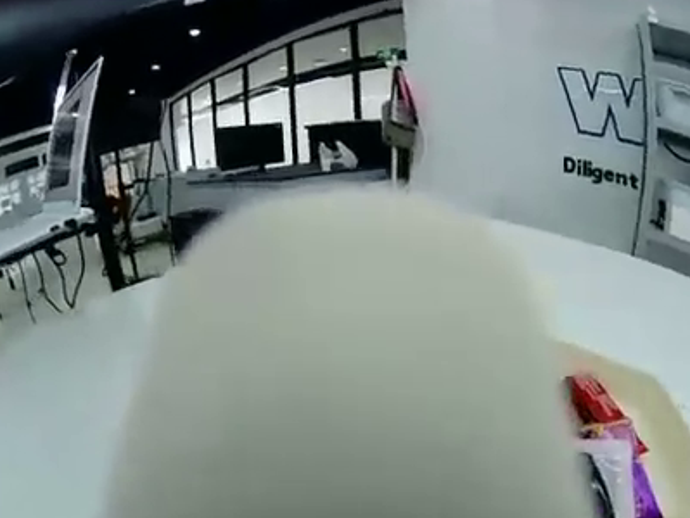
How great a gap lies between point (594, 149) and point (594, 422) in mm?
2375

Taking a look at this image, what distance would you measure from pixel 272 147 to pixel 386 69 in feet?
4.636

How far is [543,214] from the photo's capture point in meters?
2.190

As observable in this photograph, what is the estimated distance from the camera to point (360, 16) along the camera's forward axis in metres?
3.058

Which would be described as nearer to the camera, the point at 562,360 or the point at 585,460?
the point at 585,460

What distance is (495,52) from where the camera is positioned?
6.489 feet

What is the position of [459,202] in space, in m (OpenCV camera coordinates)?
(0.776, -0.403, 2.400)

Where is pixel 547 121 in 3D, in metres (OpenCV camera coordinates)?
(1.316, -0.962, 2.020)

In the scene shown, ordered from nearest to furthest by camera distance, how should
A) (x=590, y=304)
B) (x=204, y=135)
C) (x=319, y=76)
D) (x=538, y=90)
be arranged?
(x=590, y=304) < (x=538, y=90) < (x=319, y=76) < (x=204, y=135)

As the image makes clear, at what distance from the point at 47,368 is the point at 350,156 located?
7.209 ft

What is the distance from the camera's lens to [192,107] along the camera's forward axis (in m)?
5.285

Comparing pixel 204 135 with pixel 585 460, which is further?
pixel 204 135

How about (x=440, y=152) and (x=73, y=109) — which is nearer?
(x=73, y=109)

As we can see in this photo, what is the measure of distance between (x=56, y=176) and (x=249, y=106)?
14.959 feet

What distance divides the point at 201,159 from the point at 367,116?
10.375 ft

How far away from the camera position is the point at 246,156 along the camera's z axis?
2.599m

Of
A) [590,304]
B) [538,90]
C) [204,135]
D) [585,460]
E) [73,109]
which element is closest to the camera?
[585,460]

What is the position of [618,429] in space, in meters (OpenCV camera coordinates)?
(0.168, 0.091, 0.156)

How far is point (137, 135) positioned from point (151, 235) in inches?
87.94

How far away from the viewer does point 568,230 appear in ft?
6.916

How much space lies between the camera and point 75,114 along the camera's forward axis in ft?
1.444

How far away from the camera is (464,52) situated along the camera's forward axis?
2074 millimetres

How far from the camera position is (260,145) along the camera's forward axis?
8.695ft
